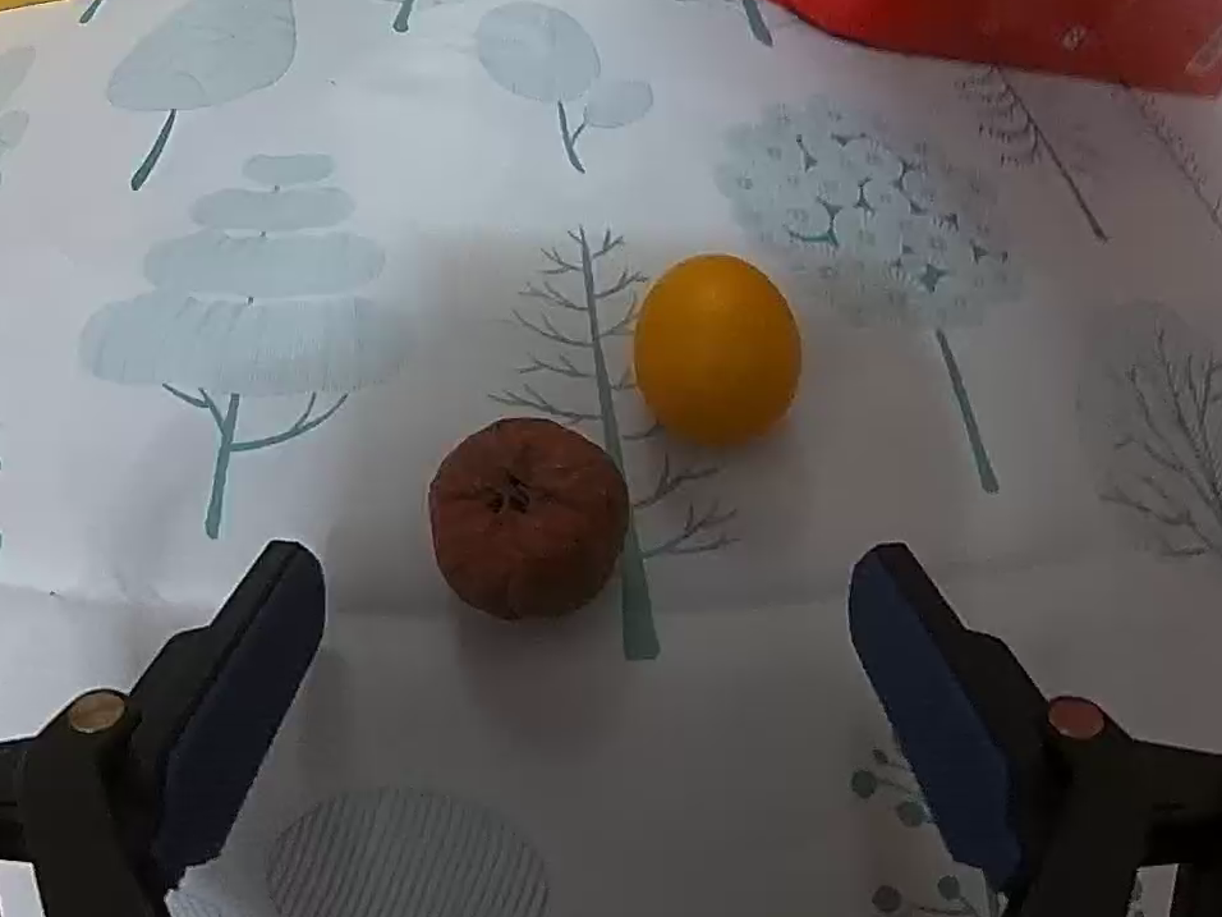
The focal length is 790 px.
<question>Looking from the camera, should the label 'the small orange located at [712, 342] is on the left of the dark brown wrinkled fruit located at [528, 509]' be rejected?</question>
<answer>yes</answer>
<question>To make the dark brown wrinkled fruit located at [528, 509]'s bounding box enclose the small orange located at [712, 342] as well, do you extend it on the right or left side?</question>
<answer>right</answer>
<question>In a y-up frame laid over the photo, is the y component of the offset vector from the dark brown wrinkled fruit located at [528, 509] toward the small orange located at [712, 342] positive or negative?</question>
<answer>positive</answer>
